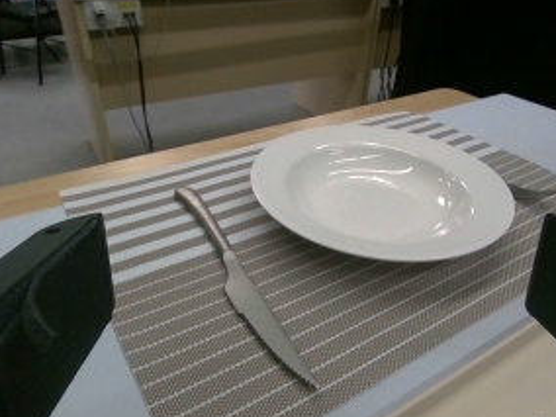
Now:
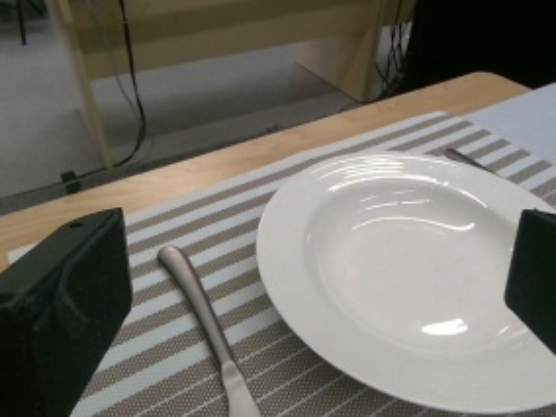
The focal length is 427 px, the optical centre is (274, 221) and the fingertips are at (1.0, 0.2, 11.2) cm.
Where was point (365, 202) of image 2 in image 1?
[333, 156]
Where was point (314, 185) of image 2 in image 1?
[293, 145]
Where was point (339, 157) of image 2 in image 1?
[313, 130]
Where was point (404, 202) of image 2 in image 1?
[364, 160]
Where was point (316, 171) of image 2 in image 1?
[294, 137]
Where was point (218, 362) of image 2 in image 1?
[221, 252]
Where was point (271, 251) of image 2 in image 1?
[261, 181]
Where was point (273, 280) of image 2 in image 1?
[263, 195]
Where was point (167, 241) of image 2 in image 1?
[181, 186]
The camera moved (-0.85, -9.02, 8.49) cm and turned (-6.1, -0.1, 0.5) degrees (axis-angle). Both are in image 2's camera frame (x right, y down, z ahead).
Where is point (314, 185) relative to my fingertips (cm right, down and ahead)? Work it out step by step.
In image 1: (293, 145)
Lens distortion: small
Without the rotation = (293, 145) rotated by (6.1, 0.1, -0.5) degrees = (293, 97)
Disparity in y = 97 − 185 = -88 px
Pixels from centre = 97 − 221 = -124 px
Depth = (focal length × move down − pixels from centre × move ahead) / disparity = (427 × (-9.02) − (-124) × 8.49) / (-88) = (-3851.54 − (-1052.76)) / (-88) = -2798.78 / (-88) = 31.8 cm
Right of the camera = (x − centre x) × depth / focal length = (314 − 274) × 31.8 / 427 = 3.0 cm
Down from the camera = (y − centre y) × depth / focal length = (185 − 221) × 31.8 / 427 = -2.7 cm
From the fingertips = (right, down, depth) − fingertips = (3.0, -2.7, 31.8) − (1.0, 0.2, 11.2) = (2.0, -2.9, 20.6) cm
Would closing now pinch that exact spot? no
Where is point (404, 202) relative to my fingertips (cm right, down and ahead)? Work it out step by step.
In image 1: (364, 160)
Lens distortion: small
Without the rotation = (364, 160) rotated by (6.1, 0.1, -0.5) degrees = (366, 112)
Disparity in y = 112 − 202 = -90 px
Pixels from centre = 112 − 221 = -109 px
Depth = (focal length × move down − pixels from centre × move ahead) / disparity = (427 × (-9.02) − (-109) × 8.49) / (-90) = (-3851.54 − (-925.41)) / (-90) = -2926.13 / (-90) = 32.5 cm
Right of the camera = (x − centre x) × depth / focal length = (404 − 274) × 32.5 / 427 = 9.9 cm
Down from the camera = (y − centre y) × depth / focal length = (202 − 221) × 32.5 / 427 = -1.4 cm
From the fingertips = (right, down, depth) − fingertips = (9.9, -1.4, 32.5) − (1.0, 0.2, 11.2) = (8.9, -1.6, 21.3) cm
Would closing now pinch that exact spot? no
